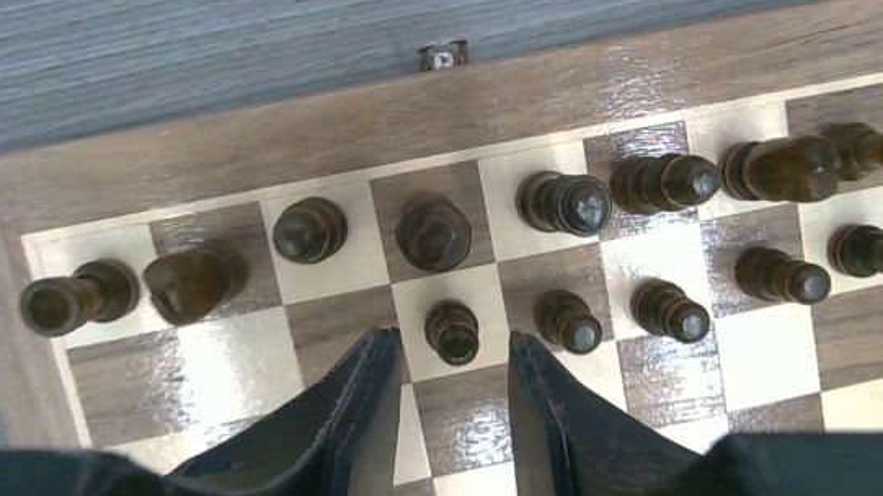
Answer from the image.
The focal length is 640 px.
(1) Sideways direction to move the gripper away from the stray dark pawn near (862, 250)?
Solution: left
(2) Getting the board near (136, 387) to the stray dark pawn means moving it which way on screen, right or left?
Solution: right
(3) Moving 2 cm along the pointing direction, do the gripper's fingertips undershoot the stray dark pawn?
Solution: yes
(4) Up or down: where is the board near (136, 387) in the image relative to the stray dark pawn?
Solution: down
